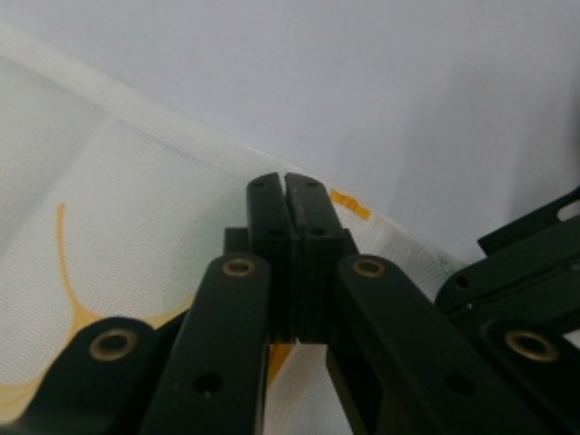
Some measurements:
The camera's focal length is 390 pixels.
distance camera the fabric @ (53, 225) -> 104 millimeters
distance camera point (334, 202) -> 126 millimeters
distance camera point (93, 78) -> 121 millimeters
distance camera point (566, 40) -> 178 millimeters
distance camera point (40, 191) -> 106 millimeters
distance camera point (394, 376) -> 48 millimeters
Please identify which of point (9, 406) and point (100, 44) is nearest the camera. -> point (9, 406)
